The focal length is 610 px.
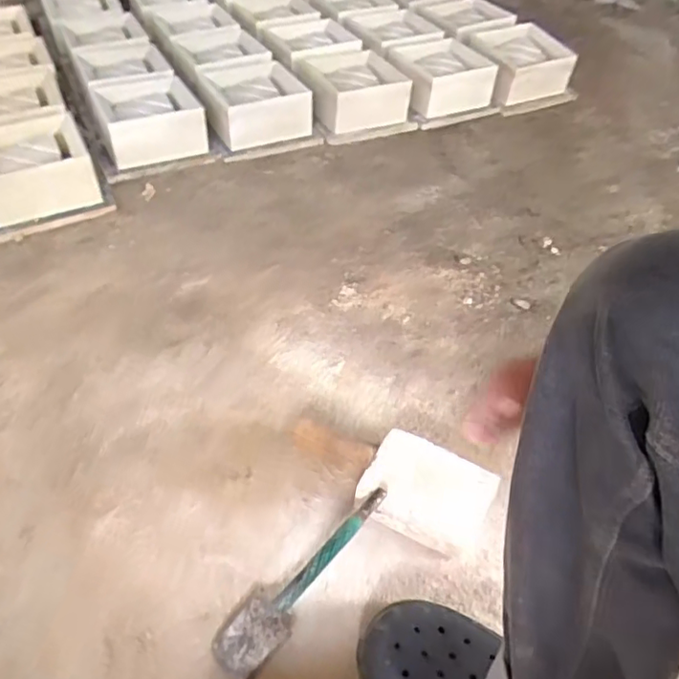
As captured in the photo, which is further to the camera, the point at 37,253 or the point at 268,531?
the point at 37,253

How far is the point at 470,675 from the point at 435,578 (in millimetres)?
138

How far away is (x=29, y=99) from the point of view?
1.316 meters

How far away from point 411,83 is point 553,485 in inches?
47.18

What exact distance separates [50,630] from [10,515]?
16.1 centimetres

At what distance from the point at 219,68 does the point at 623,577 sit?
4.410 feet

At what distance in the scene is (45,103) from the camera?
4.244 feet

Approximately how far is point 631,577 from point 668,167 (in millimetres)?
1535

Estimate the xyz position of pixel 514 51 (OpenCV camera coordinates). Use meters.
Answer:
(0.453, -0.745, 1.576)

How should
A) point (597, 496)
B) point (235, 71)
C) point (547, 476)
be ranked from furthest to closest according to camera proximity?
point (235, 71), point (547, 476), point (597, 496)

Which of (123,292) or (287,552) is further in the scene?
(123,292)

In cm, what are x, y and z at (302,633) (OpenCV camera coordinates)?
(-3.9, 31.0, 64.6)

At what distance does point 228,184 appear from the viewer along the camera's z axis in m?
1.225

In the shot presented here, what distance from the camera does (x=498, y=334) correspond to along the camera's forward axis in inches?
39.28

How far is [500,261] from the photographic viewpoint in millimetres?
1167

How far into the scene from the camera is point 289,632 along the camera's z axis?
0.628 m

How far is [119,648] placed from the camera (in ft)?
2.056

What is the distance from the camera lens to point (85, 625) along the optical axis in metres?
0.642

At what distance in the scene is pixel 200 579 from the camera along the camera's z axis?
67.3cm

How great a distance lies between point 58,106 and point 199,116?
28.5 centimetres

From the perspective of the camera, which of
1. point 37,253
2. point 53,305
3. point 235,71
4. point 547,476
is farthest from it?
point 235,71

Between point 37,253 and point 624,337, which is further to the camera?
point 37,253

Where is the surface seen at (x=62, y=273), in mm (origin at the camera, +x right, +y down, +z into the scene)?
(-475, -112, 1040)
